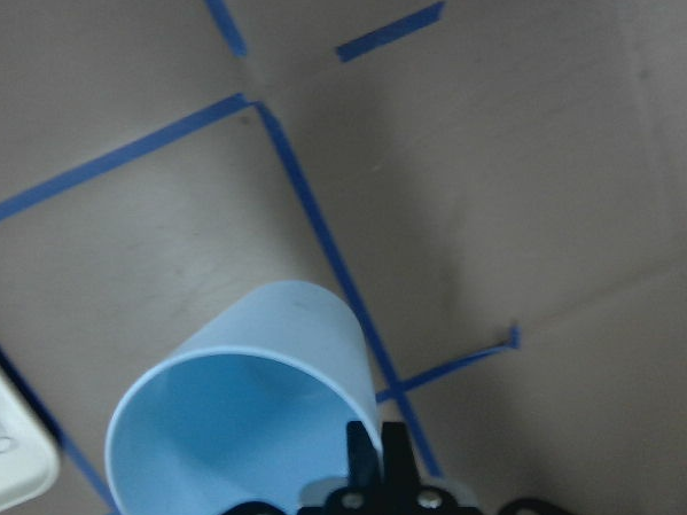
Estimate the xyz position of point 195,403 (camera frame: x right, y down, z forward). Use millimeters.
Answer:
(-54, 54, 195)

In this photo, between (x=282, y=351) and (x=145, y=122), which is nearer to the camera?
(x=282, y=351)

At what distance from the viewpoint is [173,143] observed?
0.337m

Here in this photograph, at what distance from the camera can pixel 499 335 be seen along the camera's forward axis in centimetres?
41.2

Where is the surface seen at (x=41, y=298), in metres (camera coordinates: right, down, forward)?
(-0.204, 0.028, 0.358)

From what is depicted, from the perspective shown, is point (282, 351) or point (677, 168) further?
point (677, 168)

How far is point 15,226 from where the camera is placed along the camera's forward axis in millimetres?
341

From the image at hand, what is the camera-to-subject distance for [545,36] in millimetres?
345

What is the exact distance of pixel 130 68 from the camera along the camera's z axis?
32.0 cm

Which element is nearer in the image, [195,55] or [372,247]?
[195,55]

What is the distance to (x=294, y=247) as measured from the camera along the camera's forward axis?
0.368 meters

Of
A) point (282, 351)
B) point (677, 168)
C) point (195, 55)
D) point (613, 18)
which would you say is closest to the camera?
point (282, 351)

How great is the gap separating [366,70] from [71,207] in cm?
20.9

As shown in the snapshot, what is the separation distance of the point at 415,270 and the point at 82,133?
0.782ft

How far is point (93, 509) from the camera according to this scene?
1.364 feet

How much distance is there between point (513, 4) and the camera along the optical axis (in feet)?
1.102

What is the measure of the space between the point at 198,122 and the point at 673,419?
1.507 ft

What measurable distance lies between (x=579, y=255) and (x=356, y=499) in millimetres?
340

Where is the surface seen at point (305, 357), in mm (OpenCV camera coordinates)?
(-10, 27, 143)

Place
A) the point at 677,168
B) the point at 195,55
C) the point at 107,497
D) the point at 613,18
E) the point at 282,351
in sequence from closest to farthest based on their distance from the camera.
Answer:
the point at 282,351, the point at 195,55, the point at 613,18, the point at 677,168, the point at 107,497

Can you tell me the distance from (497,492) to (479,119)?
1.044ft

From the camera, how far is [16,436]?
38.3 cm

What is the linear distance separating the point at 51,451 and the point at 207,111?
10.70 inches
